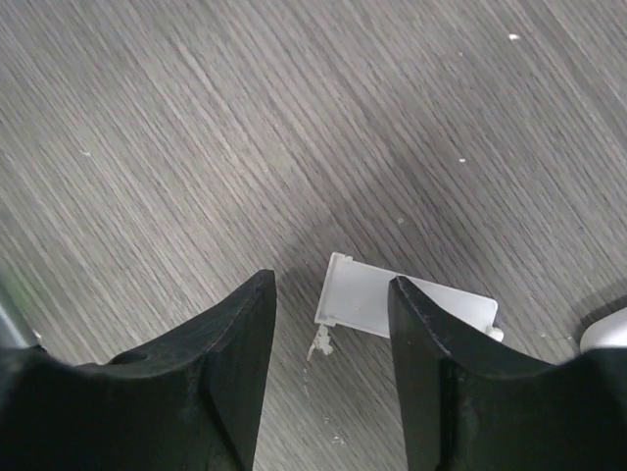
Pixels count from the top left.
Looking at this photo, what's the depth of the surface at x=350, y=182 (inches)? 6.0 in
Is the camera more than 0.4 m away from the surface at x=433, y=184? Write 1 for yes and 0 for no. 0
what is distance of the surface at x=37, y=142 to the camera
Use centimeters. 17.3 cm
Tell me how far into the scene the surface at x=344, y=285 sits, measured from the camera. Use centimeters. 15.5 cm
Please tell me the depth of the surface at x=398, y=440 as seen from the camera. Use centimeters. 15.4 cm
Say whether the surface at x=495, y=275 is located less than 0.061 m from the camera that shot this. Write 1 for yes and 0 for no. 0
